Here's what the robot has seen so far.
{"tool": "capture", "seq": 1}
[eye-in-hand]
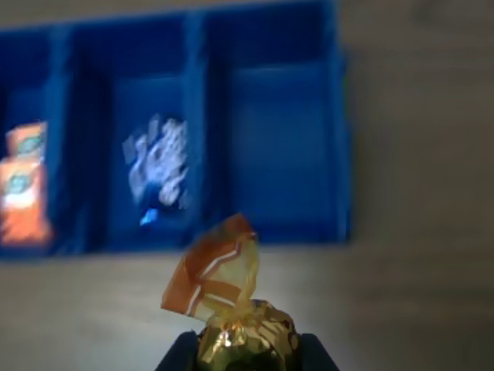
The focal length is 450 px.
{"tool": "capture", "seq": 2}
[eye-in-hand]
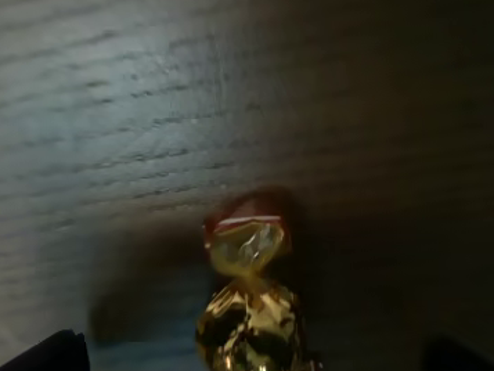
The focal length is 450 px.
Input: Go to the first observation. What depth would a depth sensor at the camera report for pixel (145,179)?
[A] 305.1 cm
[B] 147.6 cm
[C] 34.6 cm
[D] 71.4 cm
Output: C
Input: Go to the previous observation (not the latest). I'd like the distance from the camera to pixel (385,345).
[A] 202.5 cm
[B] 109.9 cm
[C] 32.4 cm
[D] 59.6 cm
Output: C
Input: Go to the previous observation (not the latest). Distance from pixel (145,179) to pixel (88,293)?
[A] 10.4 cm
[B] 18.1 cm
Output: A
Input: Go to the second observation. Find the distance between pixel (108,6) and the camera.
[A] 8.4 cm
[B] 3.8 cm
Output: A
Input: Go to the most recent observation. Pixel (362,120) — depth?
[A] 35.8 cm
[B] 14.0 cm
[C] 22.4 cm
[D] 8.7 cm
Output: D
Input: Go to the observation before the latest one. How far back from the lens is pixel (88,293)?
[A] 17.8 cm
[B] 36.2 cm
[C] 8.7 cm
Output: B
